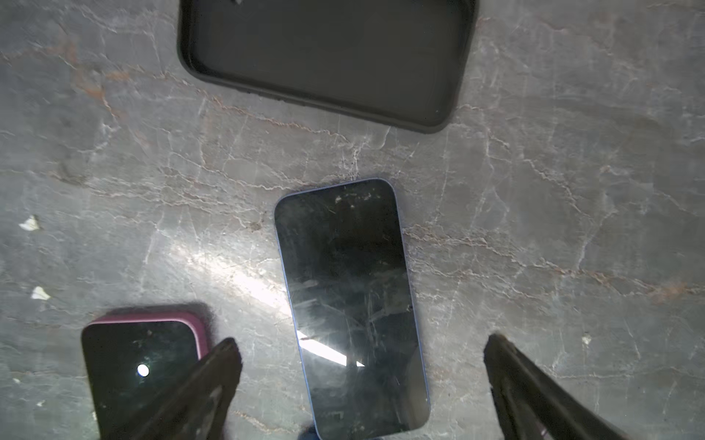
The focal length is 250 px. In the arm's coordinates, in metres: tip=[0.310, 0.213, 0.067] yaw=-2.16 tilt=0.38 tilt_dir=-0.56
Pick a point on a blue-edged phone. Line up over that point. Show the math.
Blue-edged phone: at (343, 267)
Going straight down, the gripper lands at: (359, 294)
Gap right in the picture ≈ -0.009 m
Gap up in the picture ≈ 0.016 m
Picture right, in the arm's axes = (cos(yaw), sin(yaw)) = (cos(-2.16), sin(-2.16)) = (-0.556, -0.831)
Picture up, in the arm's axes = (-sin(yaw), cos(yaw)) = (0.831, -0.556)
Move = gap right * picture right + gap up * picture up = -0.009 * (-0.556, -0.831) + 0.016 * (0.831, -0.556) = (0.018, -0.001) m
New position = tip + move = (0.310, 0.213) + (0.018, -0.001) = (0.328, 0.212) m
Distance to move = sqrt(0.018^2 + (-0.001)^2) = 0.018 m
Lined up already (within 0.02 m)? 0.018 < 0.02, so yes
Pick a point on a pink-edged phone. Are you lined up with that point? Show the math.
Pink-edged phone: at (140, 362)
Going straight down, the gripper lands at: (359, 294)
Gap right in the picture ≈ -0.130 m
Gap up in the picture ≈ -0.038 m
Picture right, in the arm's axes = (cos(yaw), sin(yaw)) = (cos(-2.16), sin(-2.16)) = (-0.556, -0.831)
Picture up, in the arm's axes = (-sin(yaw), cos(yaw)) = (0.831, -0.556)
Move = gap right * picture right + gap up * picture up = -0.130 * (-0.556, -0.831) + (-0.038) * (0.831, -0.556) = (0.041, 0.129) m
New position = tip + move = (0.310, 0.213) + (0.041, 0.129) = (0.351, 0.342) m
Distance to move = sqrt(0.041^2 + 0.129^2) = 0.135 m
Lined up (within 0.02 m)? 0.135 >= 0.02, so no
